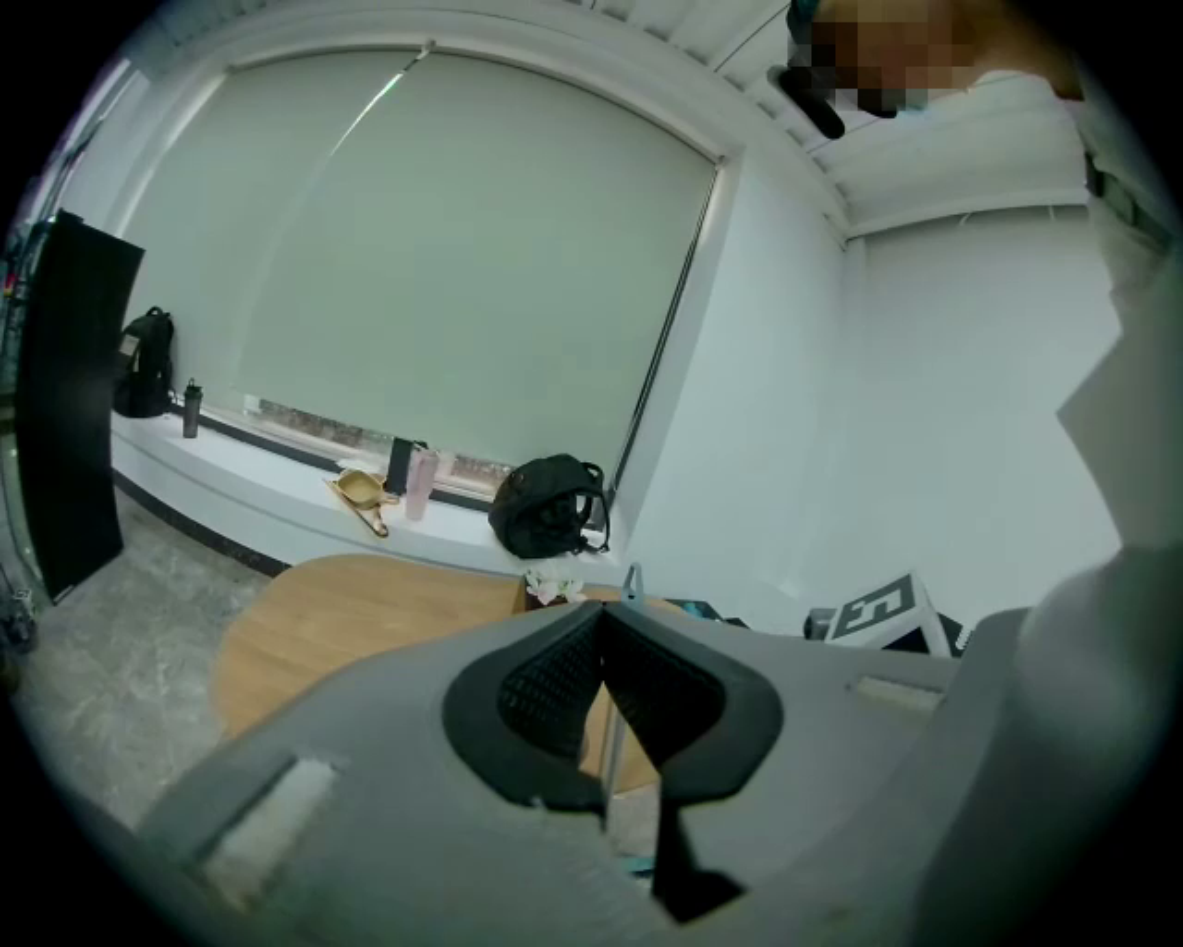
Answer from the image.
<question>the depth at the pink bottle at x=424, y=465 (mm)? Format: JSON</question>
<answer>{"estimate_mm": 820}</answer>
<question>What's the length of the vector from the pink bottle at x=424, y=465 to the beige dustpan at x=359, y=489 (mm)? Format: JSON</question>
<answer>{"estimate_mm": 284}</answer>
